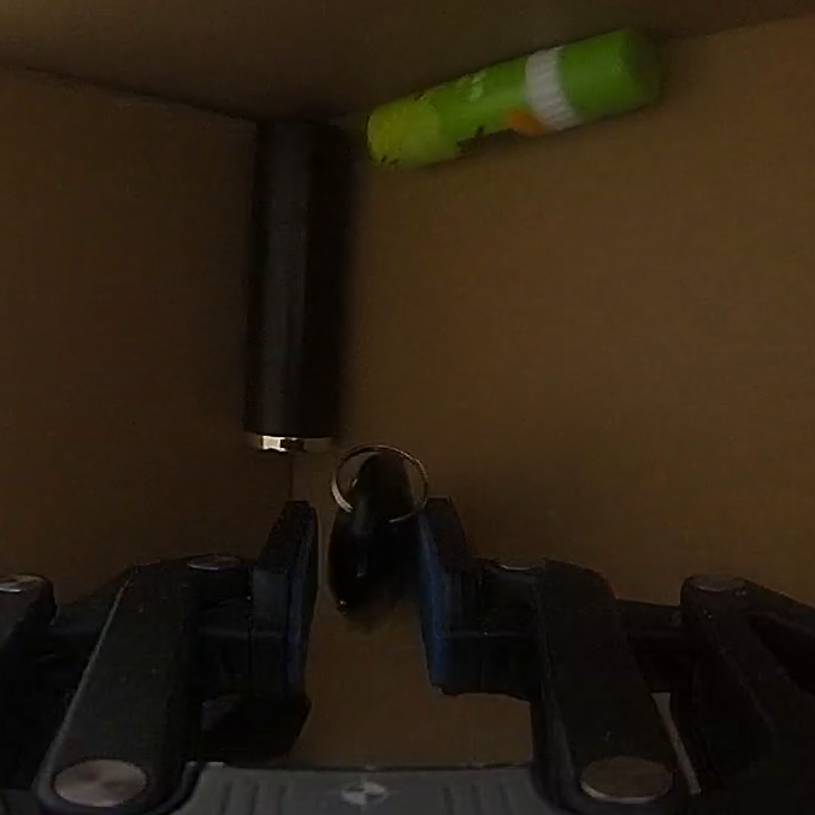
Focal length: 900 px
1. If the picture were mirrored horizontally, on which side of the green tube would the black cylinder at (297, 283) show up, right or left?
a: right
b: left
a: right
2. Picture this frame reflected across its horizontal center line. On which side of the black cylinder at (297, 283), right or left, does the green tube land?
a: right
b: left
a: right
